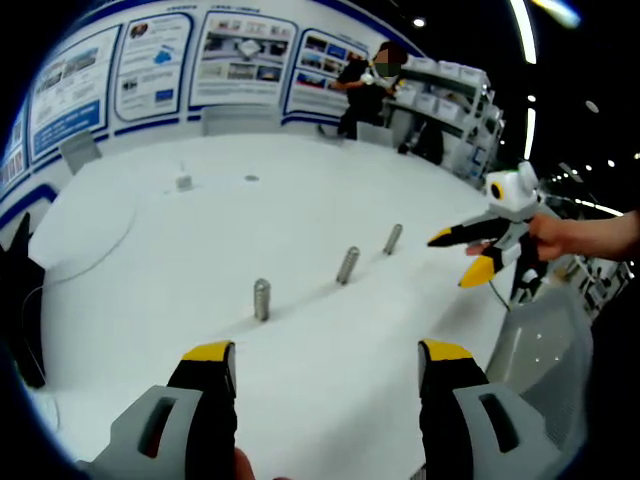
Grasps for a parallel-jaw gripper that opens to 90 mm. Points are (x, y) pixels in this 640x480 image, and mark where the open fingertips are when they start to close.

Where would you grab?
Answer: [[379, 235], [406, 246]]

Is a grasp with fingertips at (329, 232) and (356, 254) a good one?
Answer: No

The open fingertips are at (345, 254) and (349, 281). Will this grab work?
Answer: Yes

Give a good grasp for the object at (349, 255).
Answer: [[342, 258], [352, 276]]

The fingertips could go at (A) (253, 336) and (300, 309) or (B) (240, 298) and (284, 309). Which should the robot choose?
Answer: B

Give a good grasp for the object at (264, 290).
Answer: [[244, 303], [280, 304]]

